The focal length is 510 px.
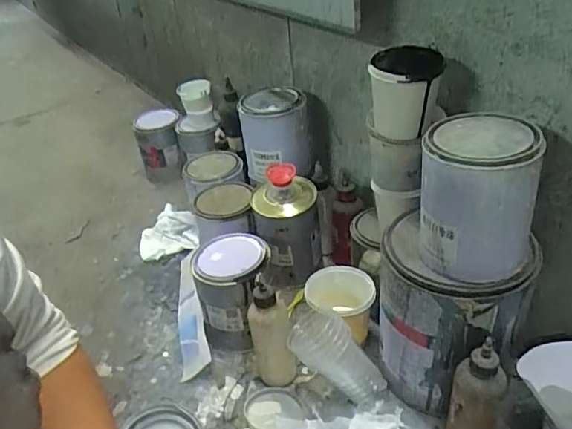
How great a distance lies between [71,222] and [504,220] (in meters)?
0.901

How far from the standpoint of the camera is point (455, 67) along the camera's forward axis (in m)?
0.537

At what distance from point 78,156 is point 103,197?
24.4cm

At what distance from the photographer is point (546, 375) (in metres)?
0.543

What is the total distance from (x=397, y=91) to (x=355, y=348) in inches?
11.99

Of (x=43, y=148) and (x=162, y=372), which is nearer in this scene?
(x=162, y=372)

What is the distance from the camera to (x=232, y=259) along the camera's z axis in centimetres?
67.9

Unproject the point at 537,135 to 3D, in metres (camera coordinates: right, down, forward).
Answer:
(0.227, -0.071, 0.461)

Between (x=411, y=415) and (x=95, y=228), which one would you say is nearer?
(x=411, y=415)

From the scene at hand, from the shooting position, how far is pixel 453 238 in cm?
48.8

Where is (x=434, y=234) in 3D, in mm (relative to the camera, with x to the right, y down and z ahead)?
(146, 20, 503)

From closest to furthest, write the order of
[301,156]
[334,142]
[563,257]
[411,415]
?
[563,257], [411,415], [301,156], [334,142]

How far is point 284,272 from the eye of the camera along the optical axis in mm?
799

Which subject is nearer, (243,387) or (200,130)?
(243,387)

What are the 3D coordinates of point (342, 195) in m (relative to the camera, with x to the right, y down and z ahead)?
(0.089, -0.030, 0.801)

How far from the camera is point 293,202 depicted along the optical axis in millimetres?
740

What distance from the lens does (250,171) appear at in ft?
2.806

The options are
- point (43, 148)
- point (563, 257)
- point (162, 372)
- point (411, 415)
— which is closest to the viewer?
point (563, 257)

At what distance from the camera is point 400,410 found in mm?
619

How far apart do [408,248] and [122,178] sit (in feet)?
2.688

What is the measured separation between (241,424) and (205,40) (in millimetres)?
798

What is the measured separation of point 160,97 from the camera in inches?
58.27

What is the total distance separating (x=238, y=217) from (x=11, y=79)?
122.2cm
